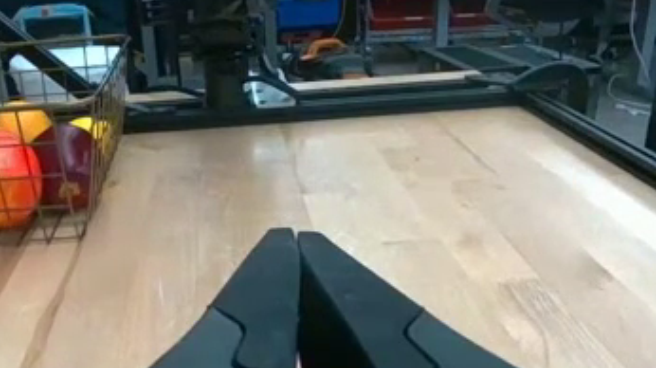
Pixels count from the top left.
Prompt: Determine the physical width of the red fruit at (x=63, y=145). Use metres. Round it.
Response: Something like 0.04 metres.

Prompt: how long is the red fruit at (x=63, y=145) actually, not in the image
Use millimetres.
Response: I'd put the red fruit at (x=63, y=145) at 75 millimetres.

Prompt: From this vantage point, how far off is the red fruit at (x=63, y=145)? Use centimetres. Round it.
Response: About 54 centimetres from the camera.

